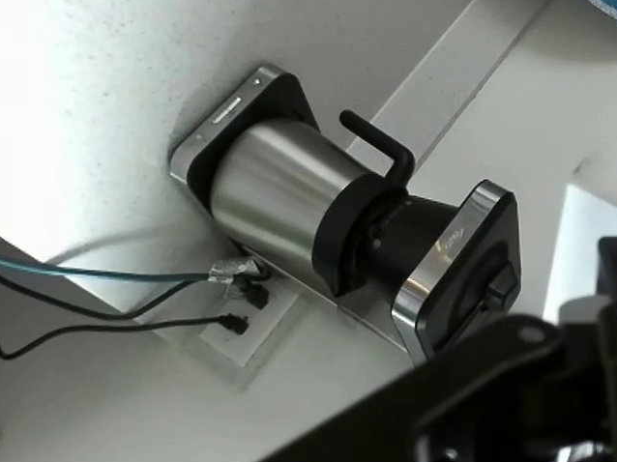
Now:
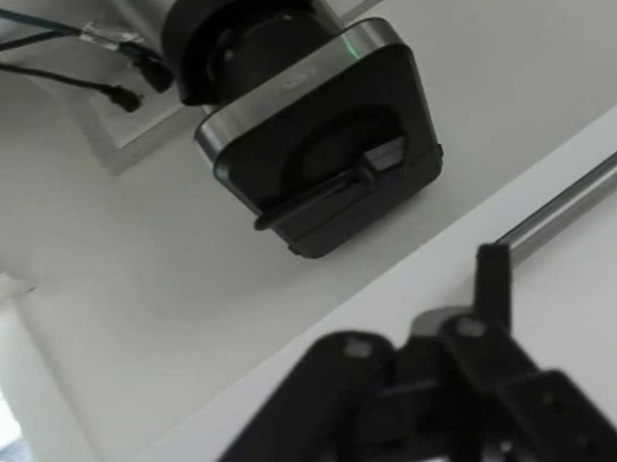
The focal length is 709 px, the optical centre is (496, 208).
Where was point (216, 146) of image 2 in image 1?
[412, 309]
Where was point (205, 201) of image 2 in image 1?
[328, 385]
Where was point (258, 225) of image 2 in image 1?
hidden
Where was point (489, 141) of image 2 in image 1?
[540, 256]
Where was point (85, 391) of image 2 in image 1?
out of view
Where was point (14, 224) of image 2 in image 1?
out of view
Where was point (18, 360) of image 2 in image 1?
out of view
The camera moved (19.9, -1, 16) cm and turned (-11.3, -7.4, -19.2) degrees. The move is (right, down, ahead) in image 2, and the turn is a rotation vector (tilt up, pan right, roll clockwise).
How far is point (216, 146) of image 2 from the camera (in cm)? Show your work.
Same point in image 1: (412, 309)
Lens distortion: small
Corrected for the turn = (412, 309) rotated by (11.3, 7.4, 19.2) degrees = (498, 153)
Disparity in x = 498 - 216 = 282 px
Pixels from centre = 498 - 496 = 2 px
Depth = (focal length * move right - pixels from centre * move ahead) / disparity = (709 * 19.9 - 2 * 16) / 282 = (14109.1 - 32) / 282 = 14077.1 / 282 = 49.9 cm
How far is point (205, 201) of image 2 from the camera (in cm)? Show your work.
Same point in image 1: (328, 385)
Lens distortion: small
Corrected for the turn = (328, 385) rotated by (11.3, 7.4, 19.2) degrees = (400, 195)
Disparity in x = 400 - 205 = 195 px
Pixels from centre = 400 - 496 = -96 px
Depth = (focal length * move right - pixels from centre * move ahead) / disparity = (709 * 19.9 - (-96) * 16) / 195 = (14109.1 - (-1536)) / 195 = 15645.1 / 195 = 80.2 cm
